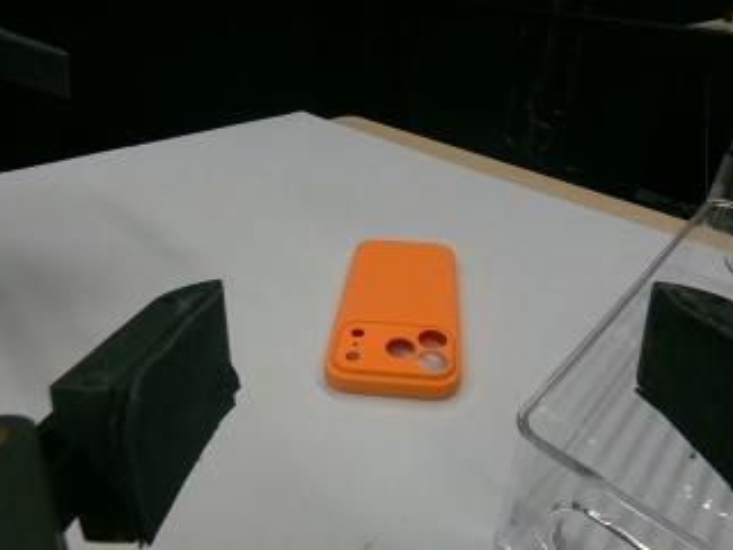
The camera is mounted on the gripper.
1. I need the actual distance from the spot at pixel column 232, row 211 to the case at column 399, row 319, not the on-screen one. (in cm) Leave out the unit.
22.1
2. I need the actual distance from the spot at pixel column 670, row 461 to the spot at pixel column 587, row 411, not the on-screen one. (in cm) Leave out the unit.
4.2
3. I need the actual distance from the spot at pixel column 514, row 122 to the spot at pixel column 548, row 294, not the on-screen one. (in cm) Leave out the unit.
162.5
4. I need the actual distance from the spot at pixel column 301, row 276 to the spot at pixel column 161, row 360, not the on-screen one. (in cm) Leave out the unit.
29.6
5. In this picture, how far from the camera is the case at column 399, row 319 in cm? Leave out the unit.
30.1
6. Depth comparison between the spot at pixel column 161, row 360 and the spot at pixel column 514, row 122: which is farther?
spot at pixel column 514, row 122
